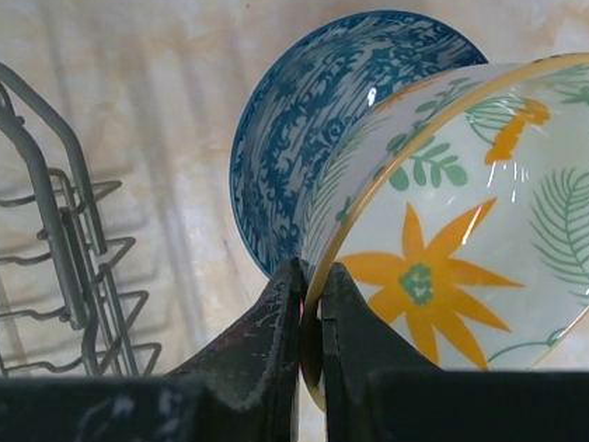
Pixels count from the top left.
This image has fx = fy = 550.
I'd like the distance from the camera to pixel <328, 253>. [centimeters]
11.8 centimeters, roughly.
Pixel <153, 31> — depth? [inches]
Looks like 10.2 inches.
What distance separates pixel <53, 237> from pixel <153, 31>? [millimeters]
Somewhere around 122 millimeters.
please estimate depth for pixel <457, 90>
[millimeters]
I'd say 118 millimeters.
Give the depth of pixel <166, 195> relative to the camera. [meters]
Close to 0.283 meters.
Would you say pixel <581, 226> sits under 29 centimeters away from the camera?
Yes
